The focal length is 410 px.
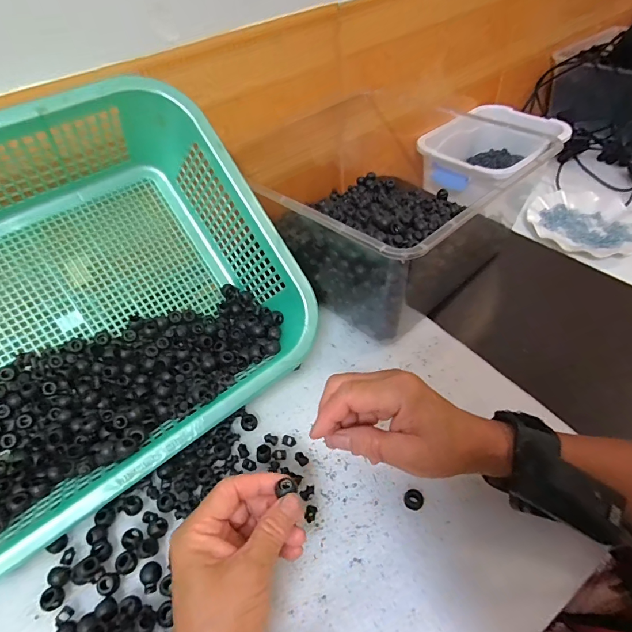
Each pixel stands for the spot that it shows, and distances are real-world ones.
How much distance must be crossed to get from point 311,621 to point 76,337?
1.062ft

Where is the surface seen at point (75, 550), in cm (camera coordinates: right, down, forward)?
(-19.4, 18.9, 33.2)

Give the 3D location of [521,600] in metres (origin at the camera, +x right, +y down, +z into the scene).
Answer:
(0.145, 0.201, 0.290)

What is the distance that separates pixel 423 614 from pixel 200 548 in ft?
0.547

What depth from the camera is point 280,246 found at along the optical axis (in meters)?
0.401

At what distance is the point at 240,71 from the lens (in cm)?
50.1

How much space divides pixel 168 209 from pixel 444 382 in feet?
1.159

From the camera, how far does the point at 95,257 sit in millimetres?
429

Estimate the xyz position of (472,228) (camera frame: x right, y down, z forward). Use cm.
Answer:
(17.9, -10.0, 47.2)

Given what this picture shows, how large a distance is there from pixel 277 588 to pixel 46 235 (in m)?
0.387

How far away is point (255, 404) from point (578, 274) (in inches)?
17.41

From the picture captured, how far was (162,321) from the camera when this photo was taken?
16.82 inches

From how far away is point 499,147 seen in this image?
91.3cm

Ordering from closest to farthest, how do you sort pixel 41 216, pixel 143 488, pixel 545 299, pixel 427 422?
pixel 427 422 → pixel 143 488 → pixel 41 216 → pixel 545 299

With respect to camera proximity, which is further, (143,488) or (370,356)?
(370,356)

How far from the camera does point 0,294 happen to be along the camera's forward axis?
39.8cm

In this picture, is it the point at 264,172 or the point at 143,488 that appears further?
the point at 264,172

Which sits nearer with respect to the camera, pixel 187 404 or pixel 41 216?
pixel 187 404

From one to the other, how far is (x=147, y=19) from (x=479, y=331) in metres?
1.202

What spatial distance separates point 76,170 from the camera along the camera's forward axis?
0.409 meters

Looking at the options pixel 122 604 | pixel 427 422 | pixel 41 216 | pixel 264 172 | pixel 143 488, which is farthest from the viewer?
pixel 264 172

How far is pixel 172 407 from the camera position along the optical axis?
1.214 feet

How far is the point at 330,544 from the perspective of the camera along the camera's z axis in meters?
0.323
